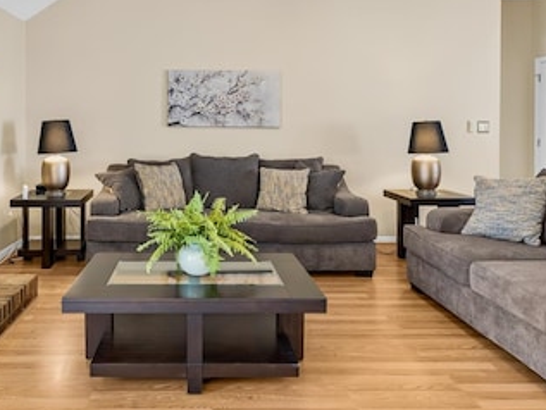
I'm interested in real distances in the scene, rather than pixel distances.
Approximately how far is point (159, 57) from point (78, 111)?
924 mm

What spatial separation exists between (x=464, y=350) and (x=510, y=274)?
0.48 meters

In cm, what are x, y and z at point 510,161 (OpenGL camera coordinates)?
(264, 52, -696)

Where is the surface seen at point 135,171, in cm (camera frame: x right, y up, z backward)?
(-119, 29, -491)

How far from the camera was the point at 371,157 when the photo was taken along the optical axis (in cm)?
567

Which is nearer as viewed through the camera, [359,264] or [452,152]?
[359,264]

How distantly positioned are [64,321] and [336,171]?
269 centimetres

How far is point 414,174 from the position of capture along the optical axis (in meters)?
5.20

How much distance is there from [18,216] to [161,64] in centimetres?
193

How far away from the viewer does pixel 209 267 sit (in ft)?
9.20

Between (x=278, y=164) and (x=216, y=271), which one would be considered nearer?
(x=216, y=271)

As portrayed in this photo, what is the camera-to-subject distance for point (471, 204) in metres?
5.12

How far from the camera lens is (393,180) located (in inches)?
225

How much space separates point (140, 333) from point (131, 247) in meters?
1.59

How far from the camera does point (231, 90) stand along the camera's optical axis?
5.42m

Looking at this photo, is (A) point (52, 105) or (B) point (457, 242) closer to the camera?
(B) point (457, 242)

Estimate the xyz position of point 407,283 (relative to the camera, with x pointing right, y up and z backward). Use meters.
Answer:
(0.95, -0.55, -4.47)

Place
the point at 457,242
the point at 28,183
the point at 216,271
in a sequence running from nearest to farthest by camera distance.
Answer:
the point at 216,271, the point at 457,242, the point at 28,183

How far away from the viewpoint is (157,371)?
2.61 metres

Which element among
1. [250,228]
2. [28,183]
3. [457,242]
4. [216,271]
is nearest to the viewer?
[216,271]

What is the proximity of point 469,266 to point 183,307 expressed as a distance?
1.67m

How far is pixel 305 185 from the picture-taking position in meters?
5.01

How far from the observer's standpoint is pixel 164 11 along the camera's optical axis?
17.3 ft
